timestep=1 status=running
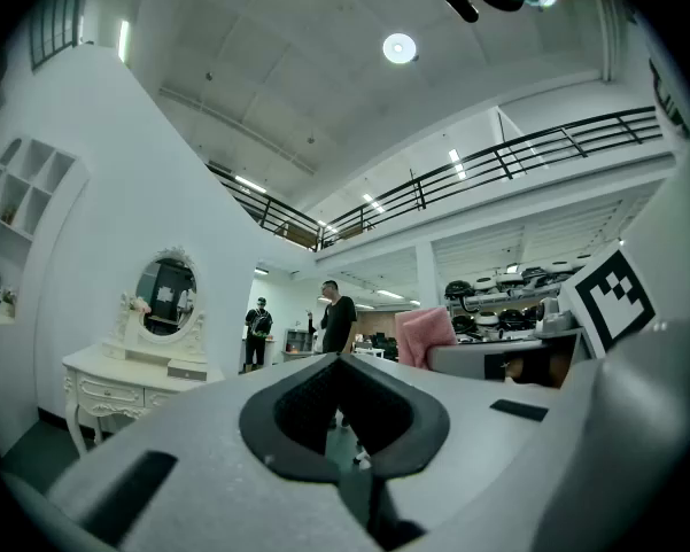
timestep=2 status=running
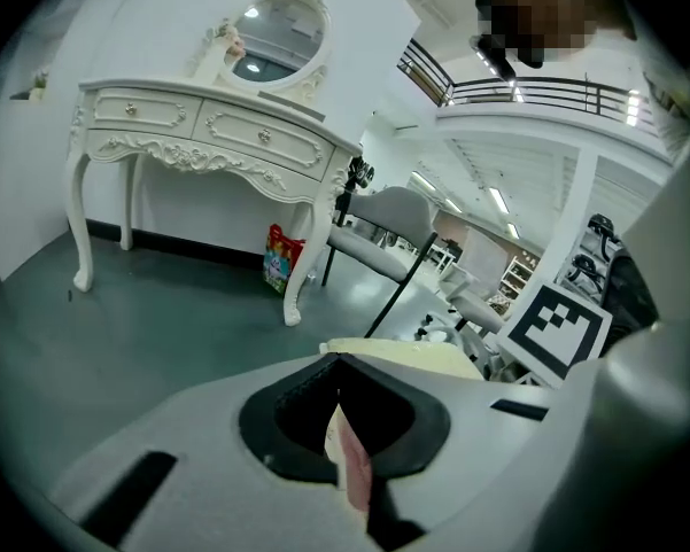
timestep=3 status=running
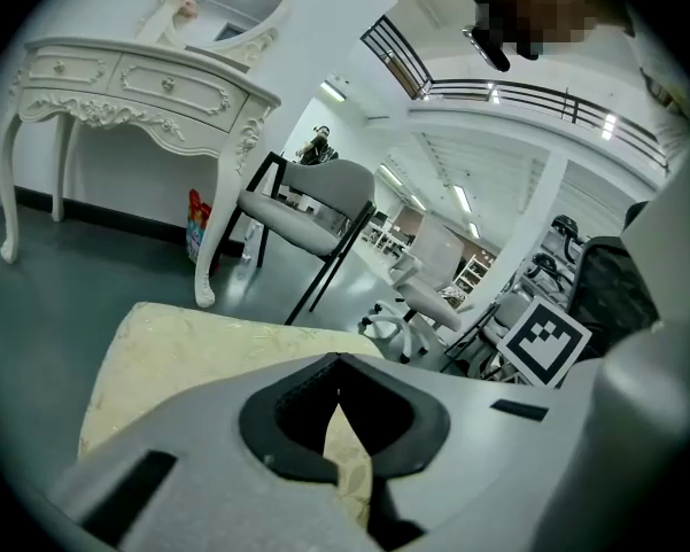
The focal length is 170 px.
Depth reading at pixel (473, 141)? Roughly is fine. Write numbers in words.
six feet
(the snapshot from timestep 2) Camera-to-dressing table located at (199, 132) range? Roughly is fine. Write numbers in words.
one foot
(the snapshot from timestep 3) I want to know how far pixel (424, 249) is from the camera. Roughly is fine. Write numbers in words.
four feet
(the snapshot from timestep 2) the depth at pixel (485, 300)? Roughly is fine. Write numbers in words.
four feet
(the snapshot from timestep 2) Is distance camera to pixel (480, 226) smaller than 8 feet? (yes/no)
no
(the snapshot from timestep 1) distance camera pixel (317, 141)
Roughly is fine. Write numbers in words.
twelve feet
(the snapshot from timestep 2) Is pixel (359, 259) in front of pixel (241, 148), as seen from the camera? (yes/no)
no
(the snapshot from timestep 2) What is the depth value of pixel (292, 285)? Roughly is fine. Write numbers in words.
two feet
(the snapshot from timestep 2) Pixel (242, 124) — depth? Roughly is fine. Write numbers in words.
one foot
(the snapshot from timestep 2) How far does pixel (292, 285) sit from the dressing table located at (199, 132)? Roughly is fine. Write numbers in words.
two feet
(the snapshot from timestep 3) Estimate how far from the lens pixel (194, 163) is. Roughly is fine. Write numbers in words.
two feet
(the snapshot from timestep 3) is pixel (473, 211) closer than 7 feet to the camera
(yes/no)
no
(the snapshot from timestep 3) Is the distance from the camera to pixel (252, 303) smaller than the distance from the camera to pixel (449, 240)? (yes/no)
yes
